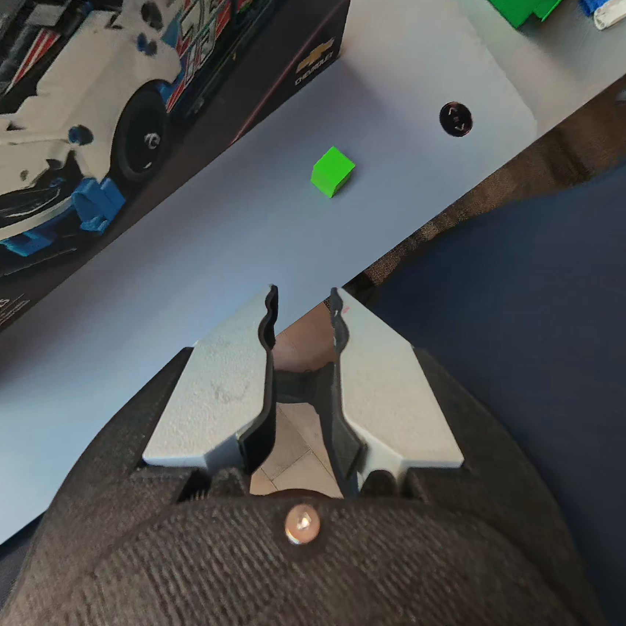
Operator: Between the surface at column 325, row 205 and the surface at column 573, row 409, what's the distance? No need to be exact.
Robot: About 23 centimetres.
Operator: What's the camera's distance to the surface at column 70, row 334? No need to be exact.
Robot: About 24 centimetres.
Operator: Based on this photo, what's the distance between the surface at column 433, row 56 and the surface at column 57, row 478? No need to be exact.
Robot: About 51 centimetres.
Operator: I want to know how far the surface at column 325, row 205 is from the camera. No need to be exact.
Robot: About 27 centimetres.
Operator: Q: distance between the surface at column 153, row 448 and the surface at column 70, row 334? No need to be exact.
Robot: About 24 centimetres.
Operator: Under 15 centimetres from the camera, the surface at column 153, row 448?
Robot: Yes.
